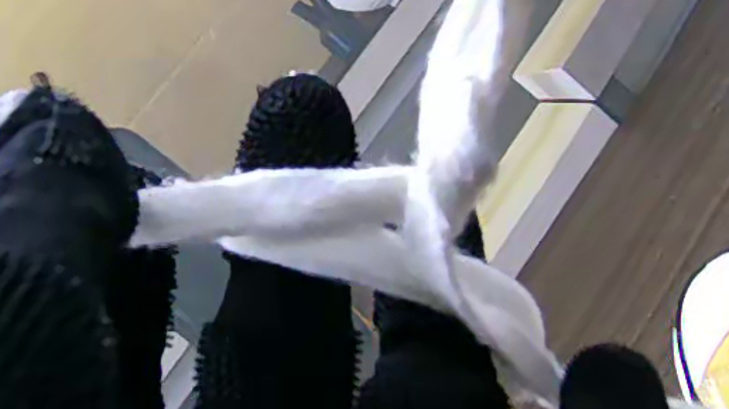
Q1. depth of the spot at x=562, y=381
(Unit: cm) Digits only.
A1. 12.1

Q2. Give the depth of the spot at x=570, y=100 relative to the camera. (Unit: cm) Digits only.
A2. 57.4

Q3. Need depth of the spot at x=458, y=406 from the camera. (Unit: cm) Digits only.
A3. 10.9

